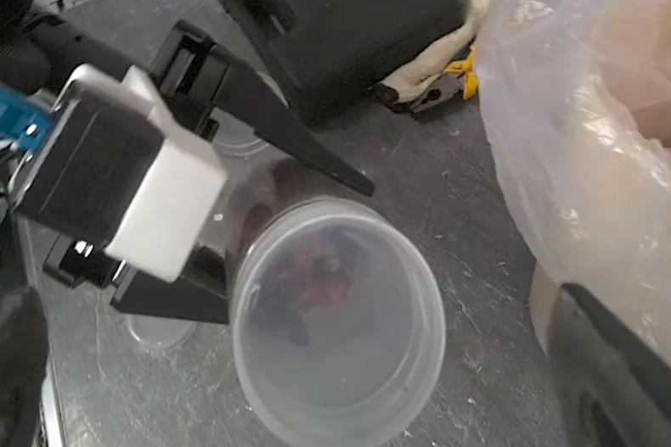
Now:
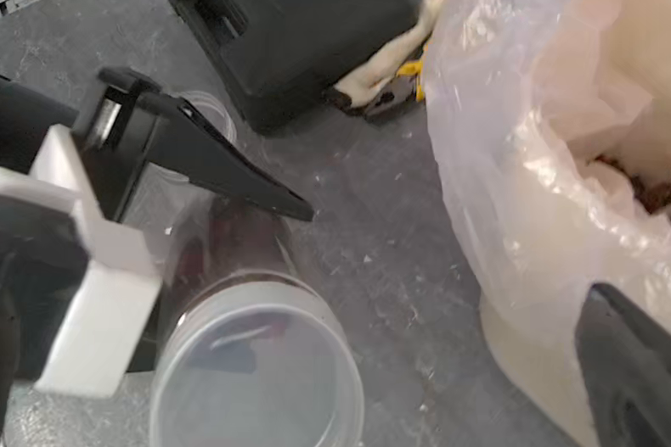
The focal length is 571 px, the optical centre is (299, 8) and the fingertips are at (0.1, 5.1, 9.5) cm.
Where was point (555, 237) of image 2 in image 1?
[614, 201]
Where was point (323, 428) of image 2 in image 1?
[396, 365]
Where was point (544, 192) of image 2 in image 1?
[605, 151]
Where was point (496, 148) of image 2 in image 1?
[554, 113]
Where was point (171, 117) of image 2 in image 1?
[241, 67]
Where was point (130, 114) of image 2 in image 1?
[203, 61]
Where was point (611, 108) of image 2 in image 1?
out of view
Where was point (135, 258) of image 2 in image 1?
[206, 153]
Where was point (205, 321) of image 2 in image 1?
[281, 233]
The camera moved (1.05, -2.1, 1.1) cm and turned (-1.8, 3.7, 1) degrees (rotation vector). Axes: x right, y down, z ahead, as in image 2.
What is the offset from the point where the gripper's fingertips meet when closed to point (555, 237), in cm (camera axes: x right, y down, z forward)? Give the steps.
In image 1: (614, 201)
Lens distortion: small
With the camera's turn undone = (614, 201) rotated by (1.8, -3.7, -1) degrees = (568, 170)
Shift in y = 170 - 237 = -67 px
Pixels from centre = 170 - 8 = 162 px
Depth = (focal length * move down - pixels from centre * move ahead) / shift = (571 * (-2.1) - 162 * 1.1) / (-67) = (-1199.1 - 178.2) / (-67) = -1377.3 / (-67) = 20.6 cm
Right of the camera: about 9.2 cm
Down from the camera: about 7.8 cm
Offset = (right, down, depth) - fingertips = (9.2, 7.8, 20.6) - (0.1, 5.1, 9.5) = (9.1, 2.7, 11.1) cm
Between the fingers? no
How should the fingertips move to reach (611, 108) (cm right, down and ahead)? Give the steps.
In image 1: out of view, so can't triangulate
Estimated depth: about 25.0 cm
Right of the camera: about 13.7 cm
Down from the camera: about 4.1 cm
Offset = (right, down, depth) - fingertips = (13.7, 4.1, 25.0) - (0.1, 5.1, 9.5) = (13.6, -1.0, 15.5) cm
Between the fingers? no
